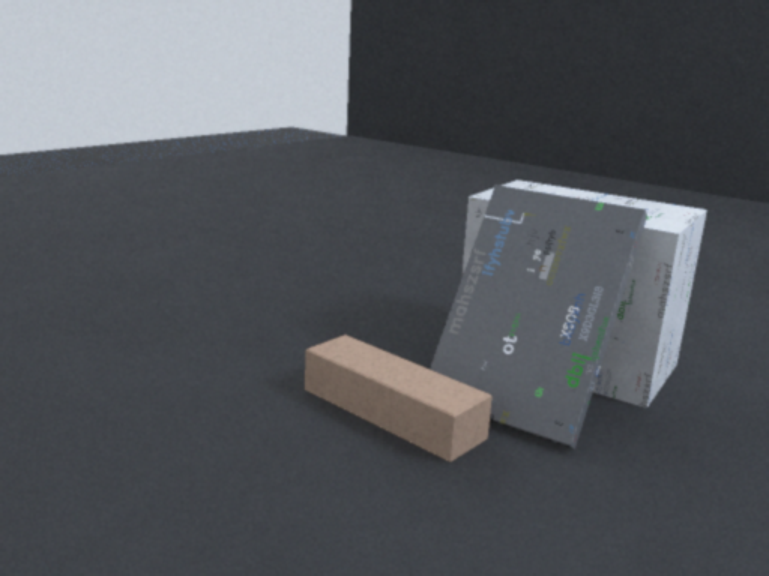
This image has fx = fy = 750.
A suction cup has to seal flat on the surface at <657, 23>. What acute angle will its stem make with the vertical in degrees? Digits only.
90
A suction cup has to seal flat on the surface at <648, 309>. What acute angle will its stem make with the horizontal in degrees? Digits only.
0
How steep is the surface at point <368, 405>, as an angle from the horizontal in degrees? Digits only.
90
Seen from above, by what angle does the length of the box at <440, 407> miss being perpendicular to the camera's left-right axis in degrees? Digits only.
49
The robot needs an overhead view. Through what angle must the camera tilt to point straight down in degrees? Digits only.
71
